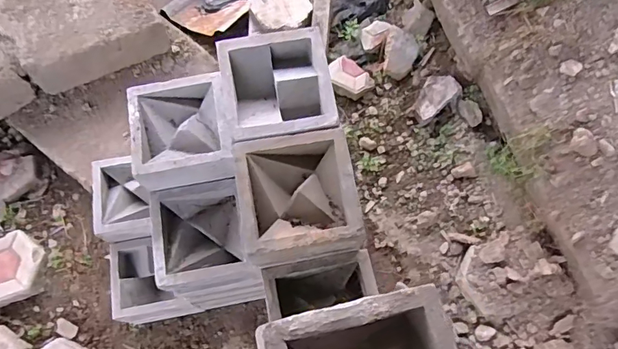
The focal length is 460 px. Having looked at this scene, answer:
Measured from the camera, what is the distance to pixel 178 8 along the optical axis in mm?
1632

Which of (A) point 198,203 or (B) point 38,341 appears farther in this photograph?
(B) point 38,341

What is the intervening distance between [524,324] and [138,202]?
1109 mm

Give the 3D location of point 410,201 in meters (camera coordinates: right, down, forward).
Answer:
(0.317, 0.083, 1.433)

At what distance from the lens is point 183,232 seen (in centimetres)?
95.1

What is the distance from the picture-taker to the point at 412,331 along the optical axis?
52.1cm

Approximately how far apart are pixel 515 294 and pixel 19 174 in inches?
60.29

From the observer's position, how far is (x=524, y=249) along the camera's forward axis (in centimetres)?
128.9

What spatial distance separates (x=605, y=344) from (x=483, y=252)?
39.6cm

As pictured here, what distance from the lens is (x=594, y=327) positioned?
1.261 metres

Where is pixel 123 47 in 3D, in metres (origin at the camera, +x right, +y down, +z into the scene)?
(-0.552, -0.378, 1.352)

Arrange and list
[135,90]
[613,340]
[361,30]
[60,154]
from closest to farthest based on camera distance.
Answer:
[135,90]
[613,340]
[60,154]
[361,30]

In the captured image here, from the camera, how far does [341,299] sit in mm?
839

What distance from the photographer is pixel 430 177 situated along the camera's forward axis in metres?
1.446

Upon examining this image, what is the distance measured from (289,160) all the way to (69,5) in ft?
3.180

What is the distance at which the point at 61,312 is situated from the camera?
132.4 centimetres

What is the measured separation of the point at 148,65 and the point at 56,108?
12.43 inches

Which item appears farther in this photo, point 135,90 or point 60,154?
point 60,154

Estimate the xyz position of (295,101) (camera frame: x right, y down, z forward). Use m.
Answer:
(-0.025, -0.131, 0.818)

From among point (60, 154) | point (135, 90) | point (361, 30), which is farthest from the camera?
point (361, 30)

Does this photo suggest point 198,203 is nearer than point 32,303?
Yes

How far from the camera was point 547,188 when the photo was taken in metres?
1.196

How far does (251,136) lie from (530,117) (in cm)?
81.0
